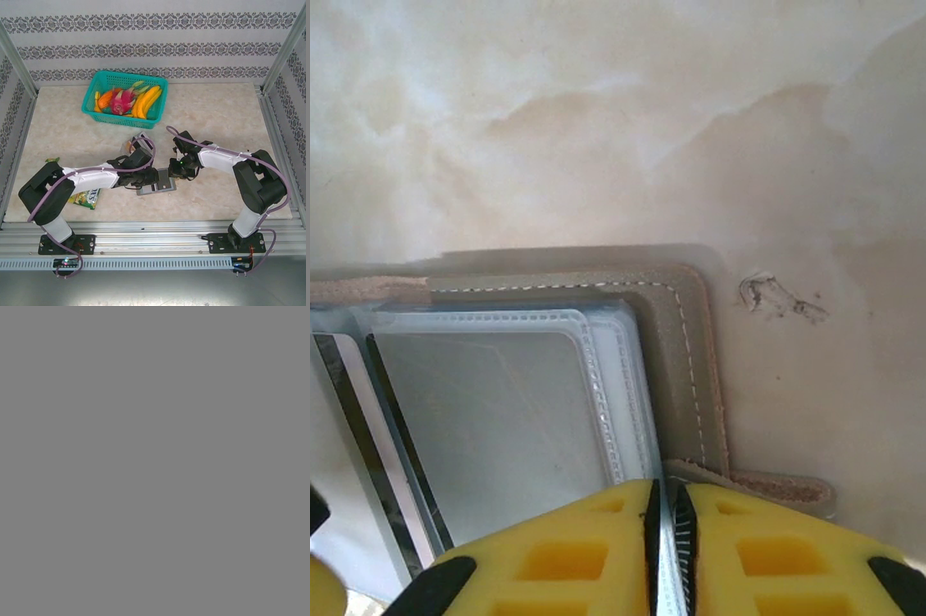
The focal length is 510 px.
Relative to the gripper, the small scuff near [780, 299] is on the right.
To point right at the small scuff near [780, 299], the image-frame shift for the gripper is up.
